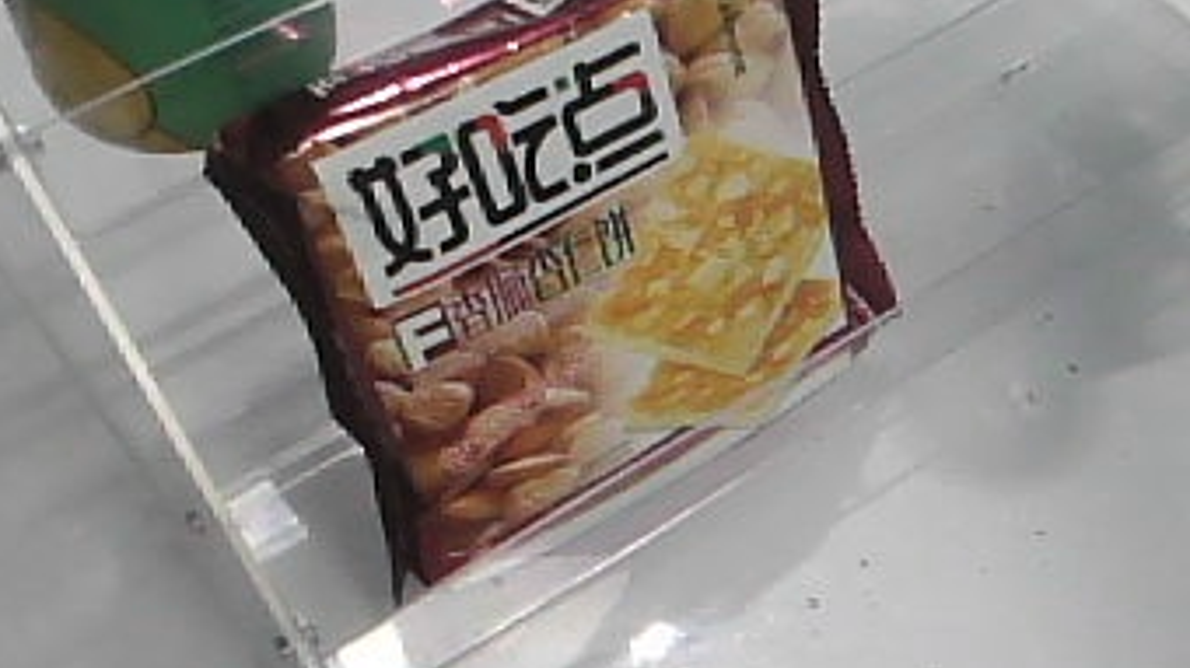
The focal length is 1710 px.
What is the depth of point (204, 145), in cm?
37.0
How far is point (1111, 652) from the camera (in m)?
0.411
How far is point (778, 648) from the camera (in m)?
0.413
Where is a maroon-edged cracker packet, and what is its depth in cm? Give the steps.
Location: (561, 232)
Edge pixels: (320, 358), (834, 117)
Apparent span = √((834 − 320)² + (358 − 117)²) = 568 px
Real span ≈ 13.6 cm
Depth = focal length × real span ÷ apparent span = 1710 × 13.6 ÷ 568 = 40.9 cm
